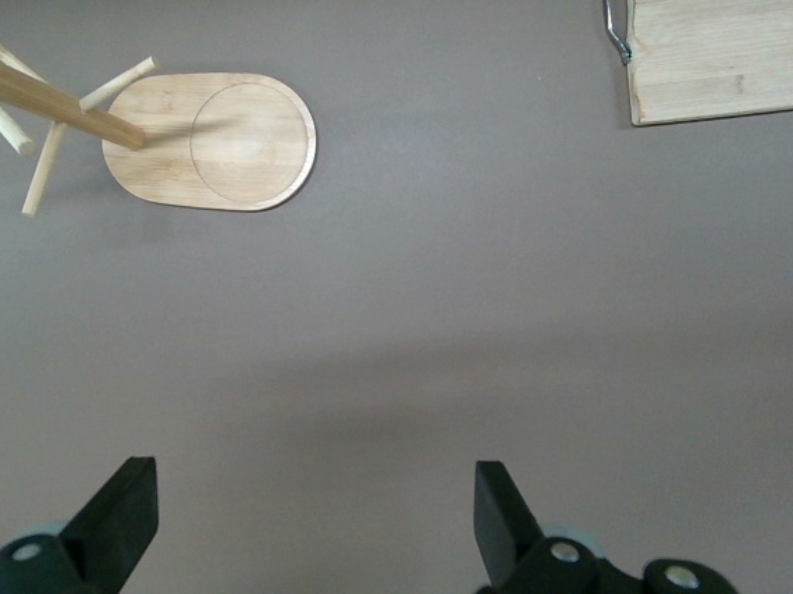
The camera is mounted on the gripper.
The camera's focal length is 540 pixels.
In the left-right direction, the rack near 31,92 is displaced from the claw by 0.206 m left.
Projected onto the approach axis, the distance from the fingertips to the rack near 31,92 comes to 0.210 m.
